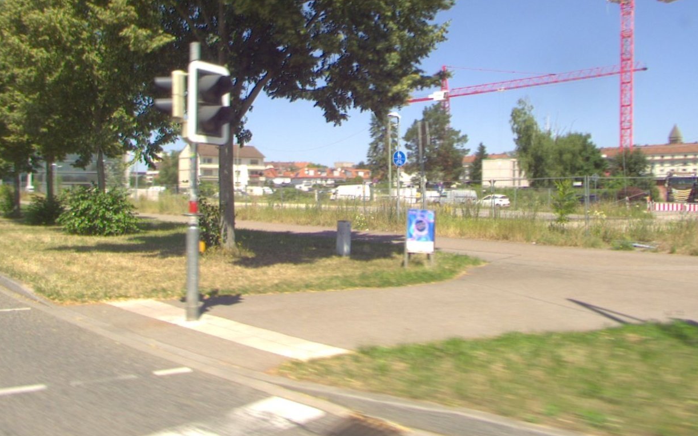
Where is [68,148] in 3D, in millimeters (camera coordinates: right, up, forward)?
(-11885, 2830, 23232)

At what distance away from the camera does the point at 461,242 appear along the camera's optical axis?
17655 millimetres

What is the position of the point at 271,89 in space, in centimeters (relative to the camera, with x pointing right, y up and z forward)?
(-199, 316, 1412)

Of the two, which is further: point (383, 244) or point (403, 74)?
point (383, 244)

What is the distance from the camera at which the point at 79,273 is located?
1060cm

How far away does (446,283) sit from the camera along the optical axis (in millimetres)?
10356

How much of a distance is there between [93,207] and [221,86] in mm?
10569

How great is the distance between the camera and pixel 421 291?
942 centimetres

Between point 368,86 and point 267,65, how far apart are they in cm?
256

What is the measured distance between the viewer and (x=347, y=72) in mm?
13814

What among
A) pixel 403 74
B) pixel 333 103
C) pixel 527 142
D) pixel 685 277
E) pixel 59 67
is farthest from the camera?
pixel 527 142

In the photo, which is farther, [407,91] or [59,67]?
[59,67]

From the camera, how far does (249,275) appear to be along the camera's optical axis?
11.0 metres

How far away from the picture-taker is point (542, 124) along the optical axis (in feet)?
232

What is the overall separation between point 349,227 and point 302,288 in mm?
14619

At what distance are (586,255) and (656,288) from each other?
4491 millimetres

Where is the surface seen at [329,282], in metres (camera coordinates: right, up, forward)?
(-0.35, -1.12, 10.18)

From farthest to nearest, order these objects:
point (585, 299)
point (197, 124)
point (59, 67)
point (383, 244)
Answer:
point (59, 67) → point (383, 244) → point (585, 299) → point (197, 124)

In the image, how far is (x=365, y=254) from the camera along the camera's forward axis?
569 inches

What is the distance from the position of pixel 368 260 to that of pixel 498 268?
298 cm

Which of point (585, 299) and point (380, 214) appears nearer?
point (585, 299)

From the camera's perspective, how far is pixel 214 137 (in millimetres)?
13916

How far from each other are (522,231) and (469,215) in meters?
2.55
